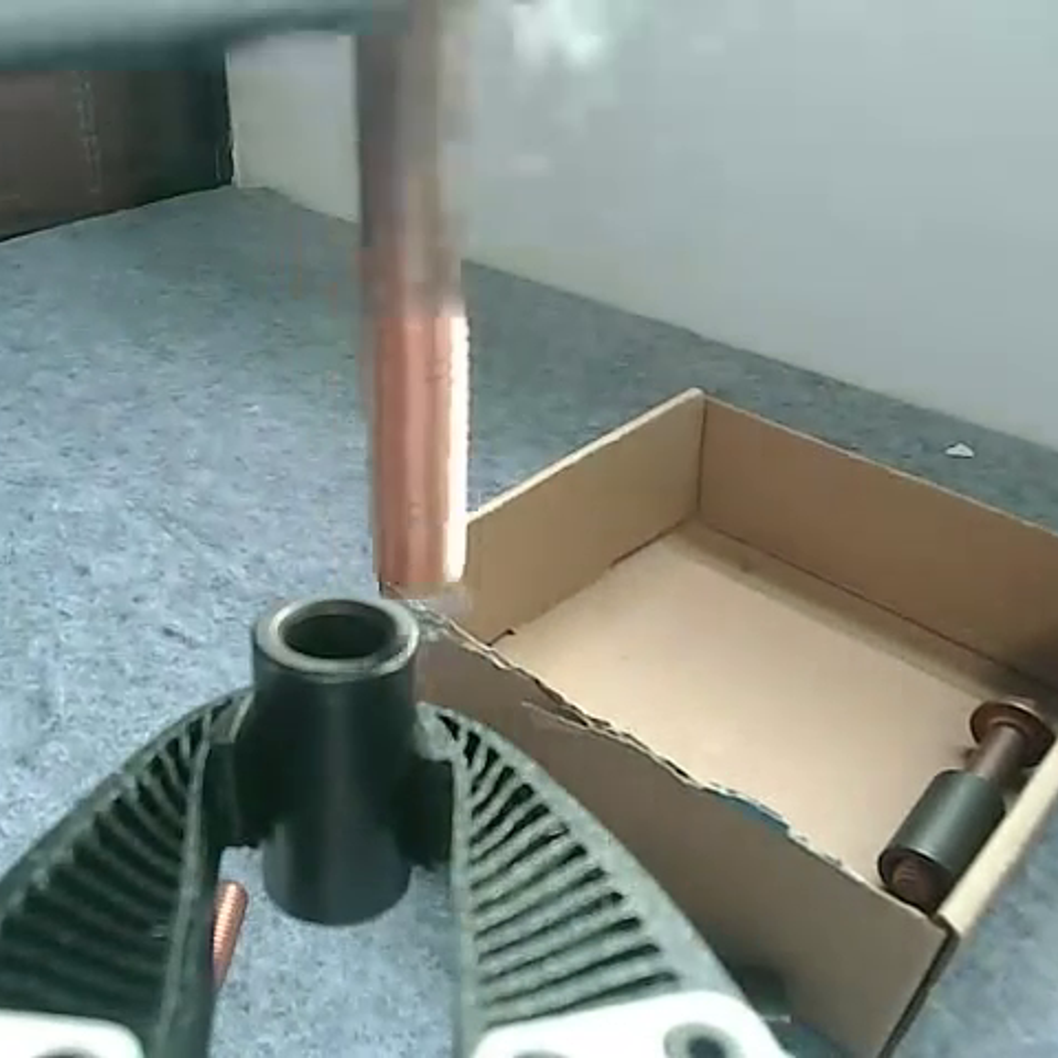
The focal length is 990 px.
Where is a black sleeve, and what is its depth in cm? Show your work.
Pixel: (333, 702)
Edge pixels: (321, 922), (328, 598)
Apparent size = sqrt((328 - 321)**2 + (922 - 598)**2) = 324 px
Real size ~ 3.7 cm
Distance from the camera = focal length * real size / apparent size = 990 * 3.7 / 324 = 11.3 cm
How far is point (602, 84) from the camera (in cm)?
50.9
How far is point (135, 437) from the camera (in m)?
0.439
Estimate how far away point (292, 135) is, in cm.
69.5
